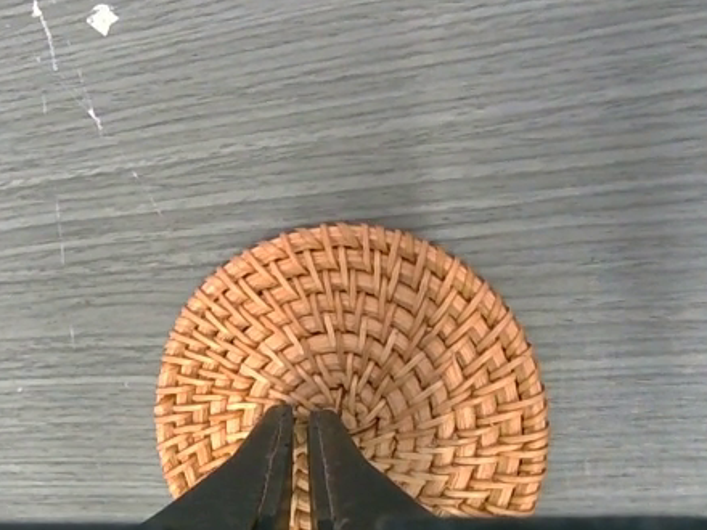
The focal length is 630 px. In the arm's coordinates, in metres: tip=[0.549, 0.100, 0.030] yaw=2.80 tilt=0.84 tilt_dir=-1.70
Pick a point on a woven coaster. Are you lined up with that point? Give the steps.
Woven coaster: pixel (354, 320)
Where the gripper would land if it went straight down: (301, 418)
Gap right in the picture ≈ 0.013 m
Gap up in the picture ≈ 0.024 m
Picture right, in the arm's axes = (cos(yaw), sin(yaw)) = (cos(2.80), sin(2.80)) = (-0.942, 0.335)
Picture up, in the arm's axes = (-sin(yaw), cos(yaw)) = (-0.335, -0.942)
Move = gap right × picture right + gap up × picture up = 0.013 × (-0.942, 0.335) + 0.024 × (-0.335, -0.942) = (-0.020, -0.018) m
Goal = tip + move = (0.549, 0.100) + (-0.020, -0.018) = (0.529, 0.082) m
Distance to move = √((-0.020)² + (-0.018)²) = 0.027 m
Lined up (within 0.02 m)? 0.027 ≥ 0.02, so no
